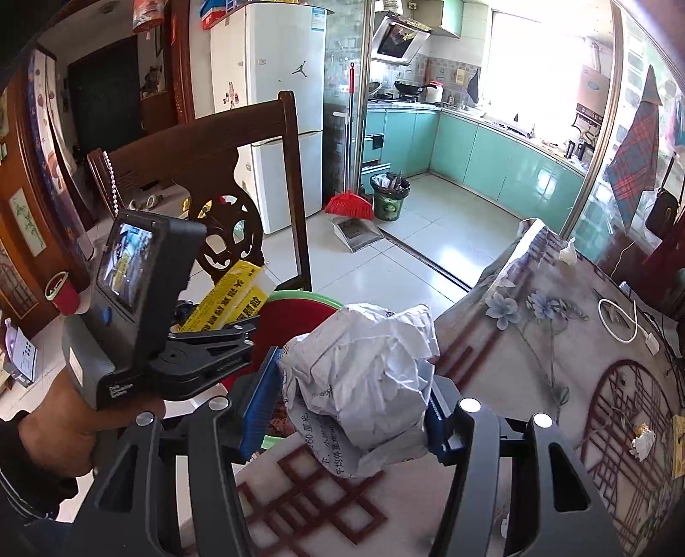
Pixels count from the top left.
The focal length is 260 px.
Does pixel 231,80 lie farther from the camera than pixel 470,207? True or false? false
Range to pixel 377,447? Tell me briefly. It's roughly 8.0 cm from the lens.
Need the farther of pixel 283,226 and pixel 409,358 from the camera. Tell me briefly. It's pixel 283,226.
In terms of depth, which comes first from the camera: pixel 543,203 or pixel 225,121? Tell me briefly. Should be pixel 225,121.
